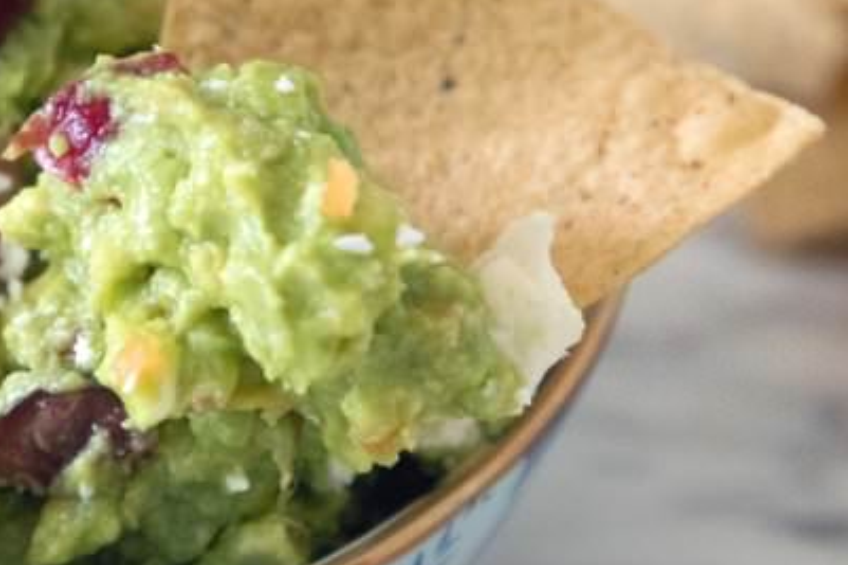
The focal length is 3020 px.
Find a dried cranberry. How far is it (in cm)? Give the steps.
Position in the image: (81, 121)
Edges: (9, 155), (172, 53)
Size in pixels = sqrt((172 - 9)^2 + (155 - 53)^2) = 192 px
True size ≈ 1.6 cm
Depth = focal length * true size / size in pixels = 3020 * 1.6 / 192 = 25.2 cm
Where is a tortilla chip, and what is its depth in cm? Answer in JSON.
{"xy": [455, 51], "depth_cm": 28.4}
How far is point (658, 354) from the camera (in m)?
0.35
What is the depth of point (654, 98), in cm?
28.0
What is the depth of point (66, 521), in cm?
25.1
